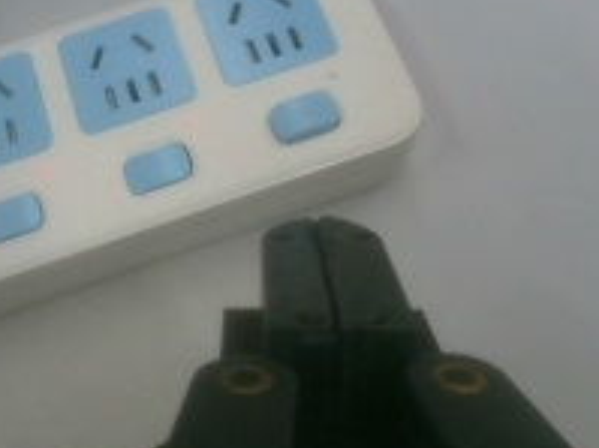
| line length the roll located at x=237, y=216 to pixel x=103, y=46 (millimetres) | No roll in this image. |
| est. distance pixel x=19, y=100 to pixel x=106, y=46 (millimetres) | 29 |
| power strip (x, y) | x=118, y=121 |
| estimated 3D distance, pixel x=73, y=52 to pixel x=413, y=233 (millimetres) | 113 |
